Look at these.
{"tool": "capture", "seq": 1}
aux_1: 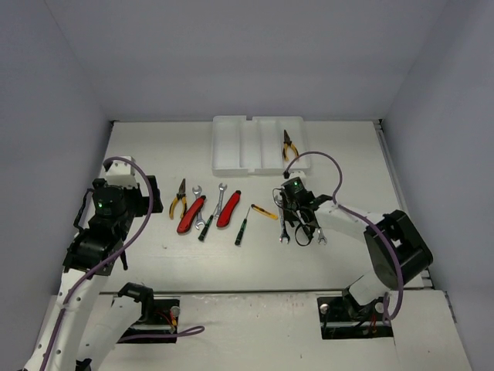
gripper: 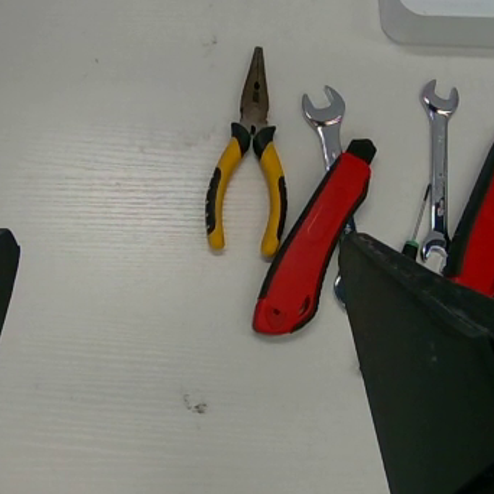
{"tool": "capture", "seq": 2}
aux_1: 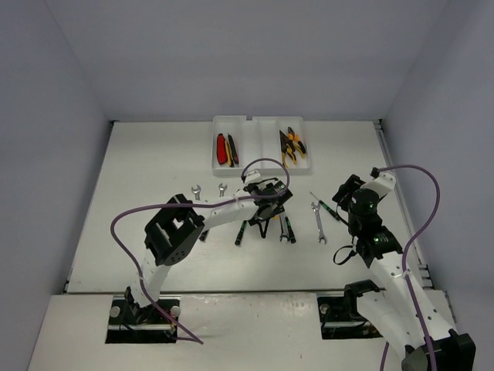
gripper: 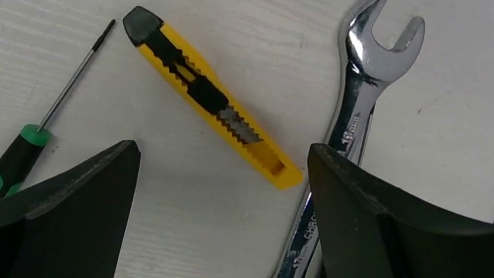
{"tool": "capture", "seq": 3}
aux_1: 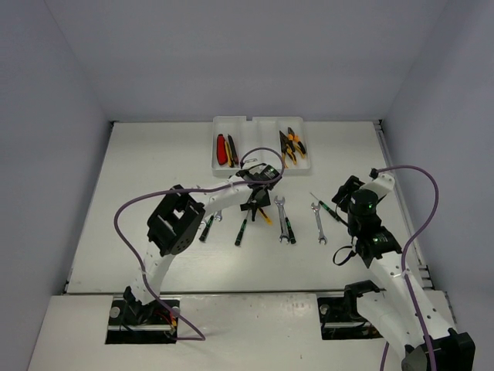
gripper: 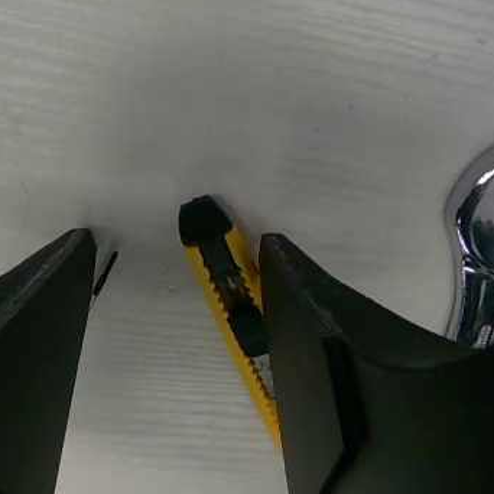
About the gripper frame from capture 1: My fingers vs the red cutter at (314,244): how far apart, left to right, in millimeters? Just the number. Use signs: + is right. 82
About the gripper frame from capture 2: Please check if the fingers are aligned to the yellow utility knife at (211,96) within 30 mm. Yep
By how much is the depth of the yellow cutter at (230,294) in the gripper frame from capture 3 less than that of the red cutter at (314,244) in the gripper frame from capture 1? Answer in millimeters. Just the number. 225
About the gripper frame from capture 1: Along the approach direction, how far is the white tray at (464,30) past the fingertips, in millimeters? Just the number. 284
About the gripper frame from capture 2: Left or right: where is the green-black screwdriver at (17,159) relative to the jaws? left
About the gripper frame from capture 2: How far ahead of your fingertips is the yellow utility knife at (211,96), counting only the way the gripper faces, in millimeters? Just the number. 15
